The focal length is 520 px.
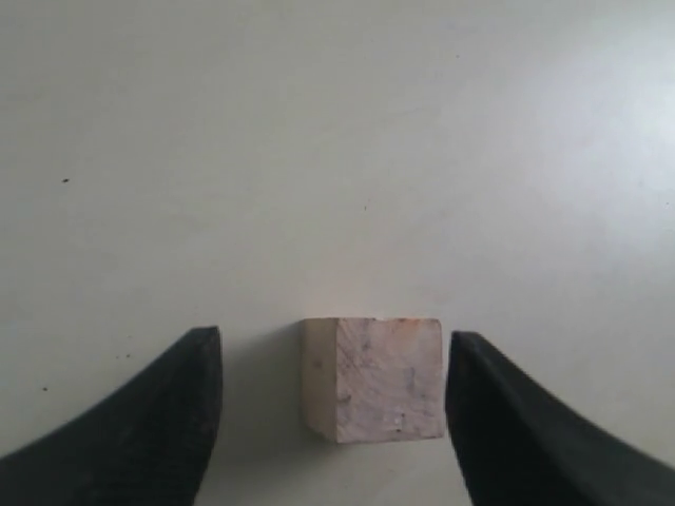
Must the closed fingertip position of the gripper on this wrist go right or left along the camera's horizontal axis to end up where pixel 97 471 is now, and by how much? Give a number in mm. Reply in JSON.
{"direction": "left", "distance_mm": 31}

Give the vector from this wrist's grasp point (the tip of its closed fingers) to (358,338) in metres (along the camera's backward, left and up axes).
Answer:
(-0.050, -0.006, -0.004)

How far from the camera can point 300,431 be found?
0.196 meters

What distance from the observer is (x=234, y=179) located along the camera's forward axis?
20.6cm

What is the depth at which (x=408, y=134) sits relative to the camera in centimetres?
24.1

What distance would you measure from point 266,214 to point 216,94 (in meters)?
0.053

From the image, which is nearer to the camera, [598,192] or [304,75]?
[304,75]

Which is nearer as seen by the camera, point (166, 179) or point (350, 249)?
point (166, 179)

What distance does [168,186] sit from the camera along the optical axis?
0.645 ft

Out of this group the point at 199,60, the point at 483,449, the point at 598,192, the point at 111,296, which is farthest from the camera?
the point at 598,192

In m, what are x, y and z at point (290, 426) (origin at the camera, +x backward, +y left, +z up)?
(-0.195, 0.017, -0.074)

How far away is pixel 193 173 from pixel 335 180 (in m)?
0.059

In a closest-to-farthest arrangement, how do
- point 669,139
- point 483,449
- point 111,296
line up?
1. point 483,449
2. point 111,296
3. point 669,139

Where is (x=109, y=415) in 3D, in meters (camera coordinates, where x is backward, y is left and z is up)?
(-0.079, 0.034, -0.028)

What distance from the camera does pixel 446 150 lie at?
0.247 metres

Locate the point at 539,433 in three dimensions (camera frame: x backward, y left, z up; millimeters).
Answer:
(-77, -30, -30)

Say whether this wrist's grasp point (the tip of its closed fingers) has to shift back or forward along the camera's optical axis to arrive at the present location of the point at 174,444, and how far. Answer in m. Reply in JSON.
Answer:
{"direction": "back", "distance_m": 0.031}

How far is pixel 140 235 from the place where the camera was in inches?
7.46

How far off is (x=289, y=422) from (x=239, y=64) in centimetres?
14.4

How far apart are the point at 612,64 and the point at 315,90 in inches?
7.29

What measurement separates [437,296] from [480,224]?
0.141 feet

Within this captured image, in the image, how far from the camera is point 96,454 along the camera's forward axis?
0.068 metres

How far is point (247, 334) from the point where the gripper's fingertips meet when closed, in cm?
8.5

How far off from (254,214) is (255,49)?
7.2 cm

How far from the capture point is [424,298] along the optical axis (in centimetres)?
22.7

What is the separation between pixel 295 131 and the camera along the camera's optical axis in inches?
8.67

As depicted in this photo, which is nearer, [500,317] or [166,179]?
[166,179]
